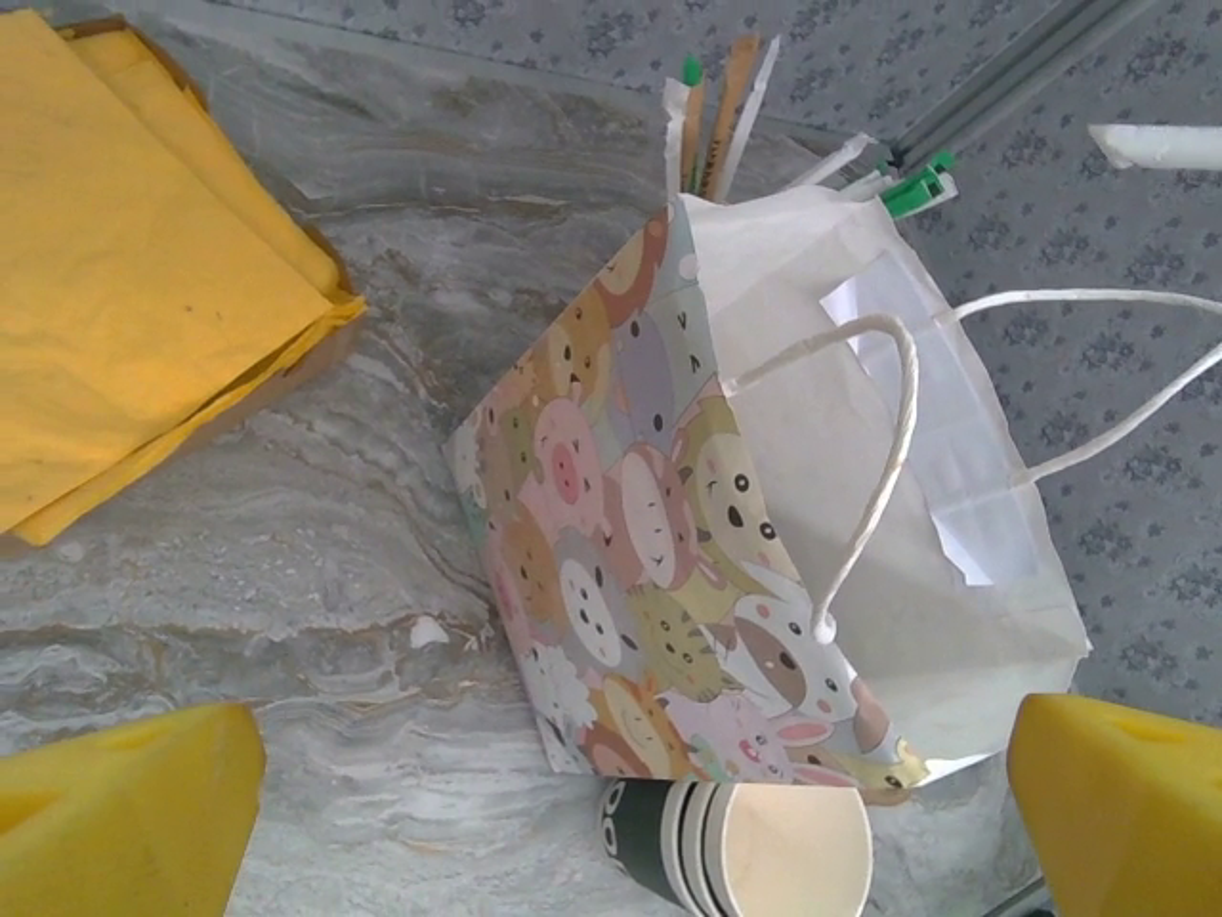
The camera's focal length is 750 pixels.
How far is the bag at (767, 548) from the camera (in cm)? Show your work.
Real span ≈ 20.0 cm
Edge pixels: (656, 217), (847, 784)
Span in pixels = √((847 - 656)² + (784 - 217)²) = 598 px
Distance = focal length × real span / span in pixels = 750 × 20.0 / 598 = 25.1 cm
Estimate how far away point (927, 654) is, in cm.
34.5
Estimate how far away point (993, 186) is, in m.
0.806
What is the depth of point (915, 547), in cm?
34.6
